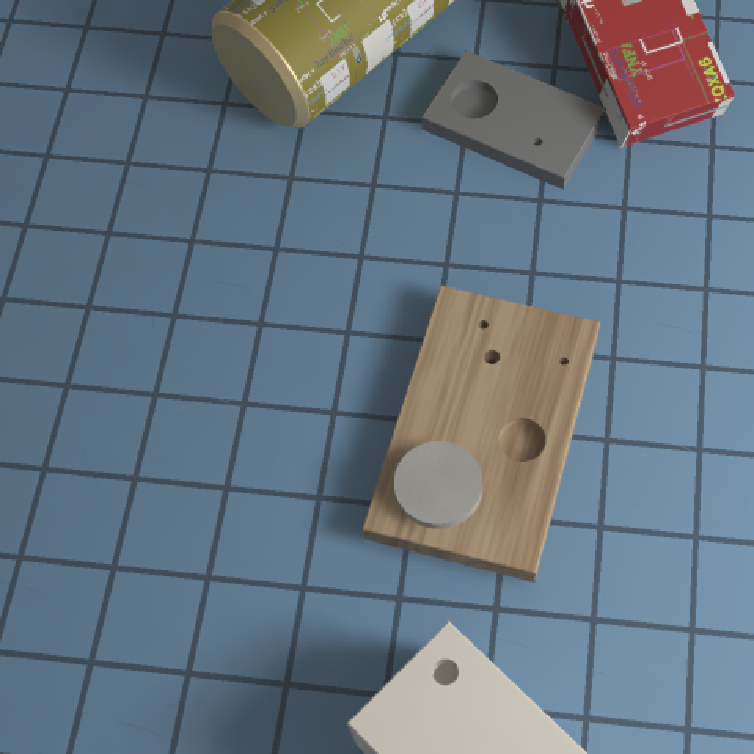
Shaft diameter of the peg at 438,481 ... 4 cm
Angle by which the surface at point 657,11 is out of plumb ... 75°
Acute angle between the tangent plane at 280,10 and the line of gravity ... 83°
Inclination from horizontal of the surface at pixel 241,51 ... 90°
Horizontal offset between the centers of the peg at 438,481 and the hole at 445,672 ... 9 cm
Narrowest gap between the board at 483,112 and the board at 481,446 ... 7 cm
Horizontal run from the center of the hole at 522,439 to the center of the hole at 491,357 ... 4 cm
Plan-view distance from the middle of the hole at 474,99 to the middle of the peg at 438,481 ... 21 cm
